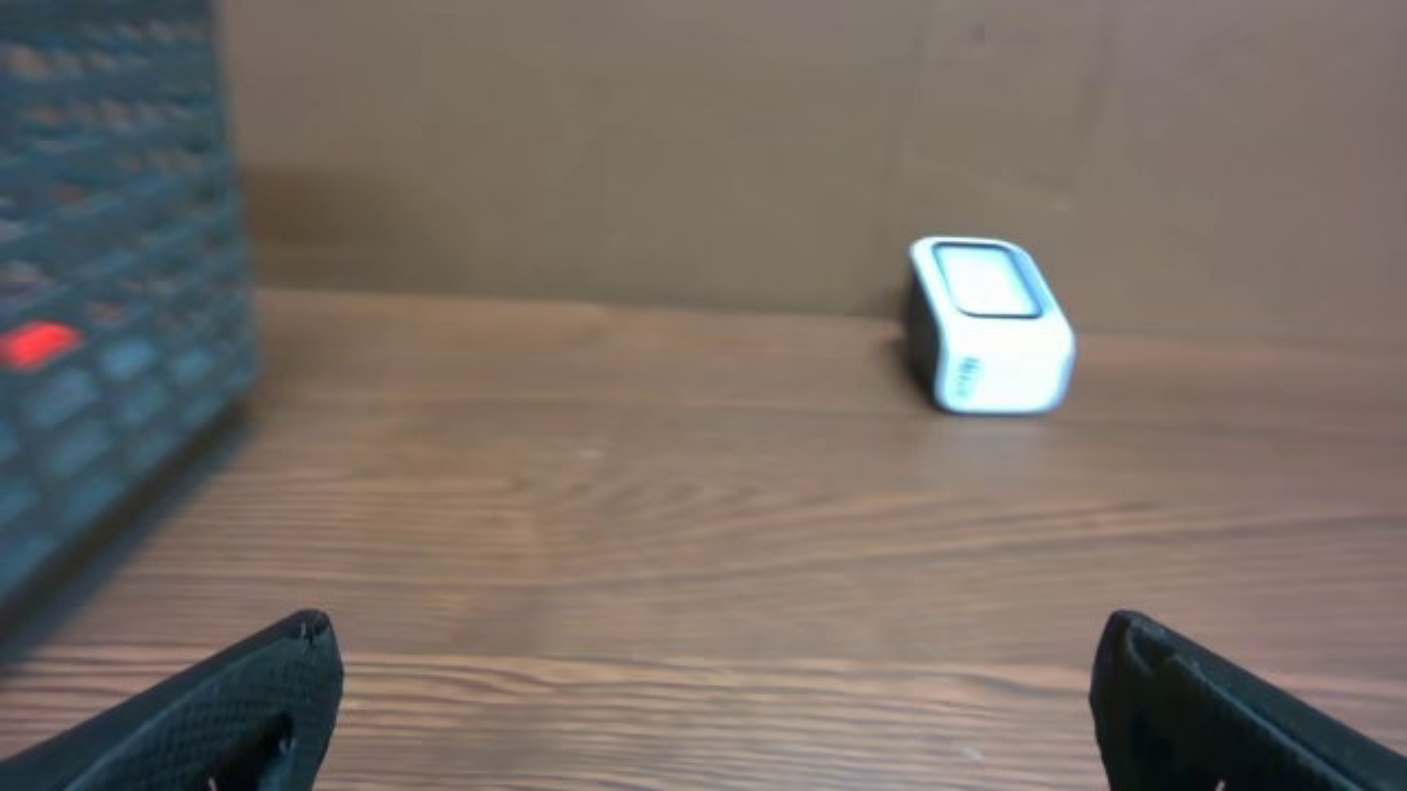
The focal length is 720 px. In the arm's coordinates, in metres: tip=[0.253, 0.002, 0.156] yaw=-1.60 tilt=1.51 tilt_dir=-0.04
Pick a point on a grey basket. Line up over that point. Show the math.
Grey basket: at (128, 361)
Going straight down, the gripper lands: below the image
Error right in the image ~ -0.235 m
Error up in the image ~ 0.199 m
Image right, in the arm's axes = (cos(yaw), sin(yaw)) = (cos(-1.60), sin(-1.60)) = (-0.029, -1.000)
Image up, in the arm's axes = (-sin(yaw), cos(yaw)) = (1.000, -0.029)
Move = error right * image right + error up * image up = -0.235 * (-0.029, -1.000) + 0.199 * (1.000, -0.029) = (0.206, 0.229) m
Target = tip + move = (0.253, 0.002) + (0.206, 0.229) = (0.459, 0.231) m
Distance to move = sqrt(0.206**2 + 0.229**2) = 0.308 m
Lined up already (within 0.02 m)? 0.308 >= 0.02, so no
